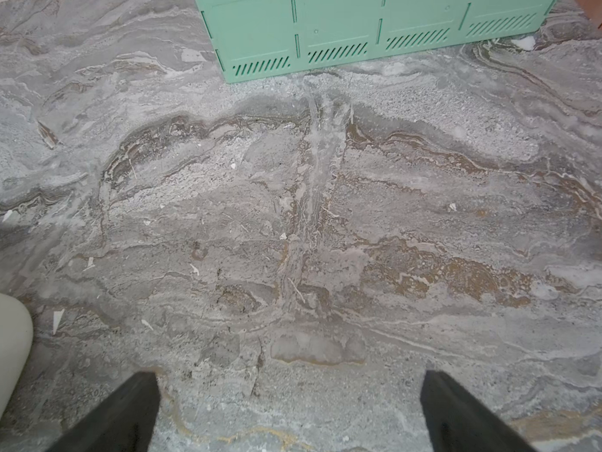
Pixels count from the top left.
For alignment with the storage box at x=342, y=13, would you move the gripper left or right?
right
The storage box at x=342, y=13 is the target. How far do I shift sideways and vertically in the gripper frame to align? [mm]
44 millimetres to the right, then 127 millimetres up
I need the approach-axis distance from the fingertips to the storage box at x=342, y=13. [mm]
257 millimetres
